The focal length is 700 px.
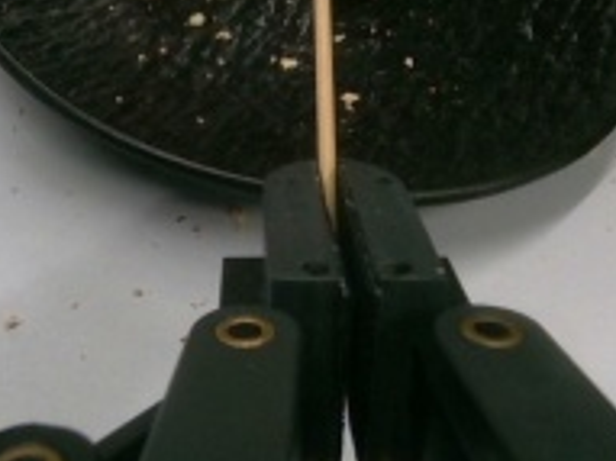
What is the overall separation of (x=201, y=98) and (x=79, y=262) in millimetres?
50

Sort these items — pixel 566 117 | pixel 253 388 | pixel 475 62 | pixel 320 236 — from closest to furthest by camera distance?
pixel 253 388 < pixel 320 236 < pixel 566 117 < pixel 475 62

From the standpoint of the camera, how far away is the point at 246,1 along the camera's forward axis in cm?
20.5

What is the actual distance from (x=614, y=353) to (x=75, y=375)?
12.1 centimetres

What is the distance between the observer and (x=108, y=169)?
171 millimetres

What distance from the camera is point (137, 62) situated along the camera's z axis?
174 mm

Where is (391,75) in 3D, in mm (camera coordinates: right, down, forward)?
(23, -43, 195)

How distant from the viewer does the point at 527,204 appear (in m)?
0.191

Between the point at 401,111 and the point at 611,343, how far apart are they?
0.245 ft

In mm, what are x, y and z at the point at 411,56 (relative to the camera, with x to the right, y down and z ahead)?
(29, -50, 202)

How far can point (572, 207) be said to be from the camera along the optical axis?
0.634ft

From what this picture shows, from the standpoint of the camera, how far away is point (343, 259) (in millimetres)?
93

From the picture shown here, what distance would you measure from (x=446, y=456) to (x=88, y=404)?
86 millimetres

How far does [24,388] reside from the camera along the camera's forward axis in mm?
137

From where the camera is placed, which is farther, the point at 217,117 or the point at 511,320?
the point at 217,117

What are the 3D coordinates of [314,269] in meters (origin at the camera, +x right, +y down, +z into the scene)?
(0.001, 0.004, 0.081)

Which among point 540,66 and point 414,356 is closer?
point 414,356

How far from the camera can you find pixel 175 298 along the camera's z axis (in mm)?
155

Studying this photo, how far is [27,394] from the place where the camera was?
13.6 centimetres

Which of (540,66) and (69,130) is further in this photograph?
(540,66)

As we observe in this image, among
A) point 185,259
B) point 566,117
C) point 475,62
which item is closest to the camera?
point 185,259

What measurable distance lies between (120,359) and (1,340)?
0.025 meters

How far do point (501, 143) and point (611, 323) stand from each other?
50 millimetres
